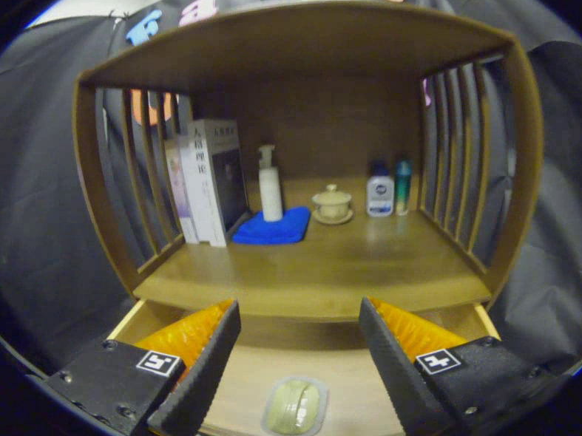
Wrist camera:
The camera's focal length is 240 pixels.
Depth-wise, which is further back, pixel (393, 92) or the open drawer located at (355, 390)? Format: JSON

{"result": "pixel (393, 92)"}

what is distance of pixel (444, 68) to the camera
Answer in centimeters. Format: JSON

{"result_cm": 27}

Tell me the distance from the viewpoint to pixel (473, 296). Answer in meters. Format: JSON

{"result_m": 0.23}

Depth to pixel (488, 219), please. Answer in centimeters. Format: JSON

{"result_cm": 69}

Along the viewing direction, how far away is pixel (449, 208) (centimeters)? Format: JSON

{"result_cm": 37}

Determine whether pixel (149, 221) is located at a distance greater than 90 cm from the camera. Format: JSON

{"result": false}

